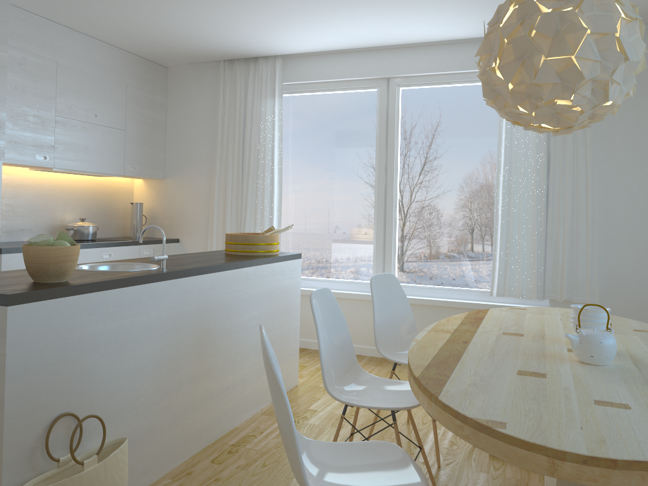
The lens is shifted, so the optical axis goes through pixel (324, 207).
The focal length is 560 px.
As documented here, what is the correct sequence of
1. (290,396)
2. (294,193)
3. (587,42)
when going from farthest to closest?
(294,193) → (290,396) → (587,42)

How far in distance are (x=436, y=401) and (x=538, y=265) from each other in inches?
120

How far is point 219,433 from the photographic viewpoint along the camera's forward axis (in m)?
3.07

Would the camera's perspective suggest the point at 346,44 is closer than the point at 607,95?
No

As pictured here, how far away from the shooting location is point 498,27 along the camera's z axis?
7.22 feet

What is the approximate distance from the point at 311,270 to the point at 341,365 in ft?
8.82

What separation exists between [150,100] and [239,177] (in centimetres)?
121

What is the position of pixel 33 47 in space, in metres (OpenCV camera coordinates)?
(-2.21, -1.22, 4.25)

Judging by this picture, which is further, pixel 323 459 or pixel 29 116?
pixel 29 116

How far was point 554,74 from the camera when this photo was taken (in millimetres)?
2048

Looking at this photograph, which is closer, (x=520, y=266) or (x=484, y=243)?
(x=520, y=266)

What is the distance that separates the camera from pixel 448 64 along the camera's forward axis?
15.5ft

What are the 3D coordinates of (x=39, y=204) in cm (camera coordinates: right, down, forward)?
(-244, -3, 480)

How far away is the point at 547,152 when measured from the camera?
171 inches

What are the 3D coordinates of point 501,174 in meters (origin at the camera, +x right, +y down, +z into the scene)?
(1.43, -0.26, 4.50)

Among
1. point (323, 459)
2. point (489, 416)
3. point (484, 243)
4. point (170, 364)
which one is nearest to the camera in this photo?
point (489, 416)

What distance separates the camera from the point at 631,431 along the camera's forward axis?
53.9 inches

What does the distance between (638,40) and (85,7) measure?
143 inches

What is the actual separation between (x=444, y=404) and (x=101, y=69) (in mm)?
4426

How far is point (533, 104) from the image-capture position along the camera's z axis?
7.04 feet

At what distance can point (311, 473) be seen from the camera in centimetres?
169

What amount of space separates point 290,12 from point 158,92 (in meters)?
2.11

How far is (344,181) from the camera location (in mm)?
5143
